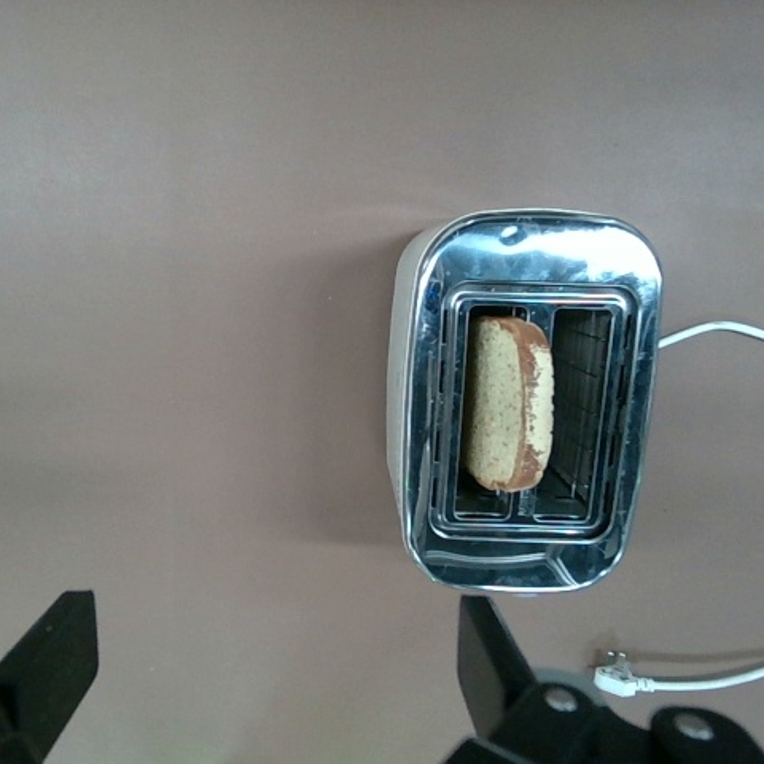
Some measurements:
From the camera's own point of view, is the toaster toward its right or left? Format: JSON
=> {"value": "right"}
Pulling the toaster toward the side edge of the photo it's farthest from: right or left? Format: JSON
=> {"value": "left"}
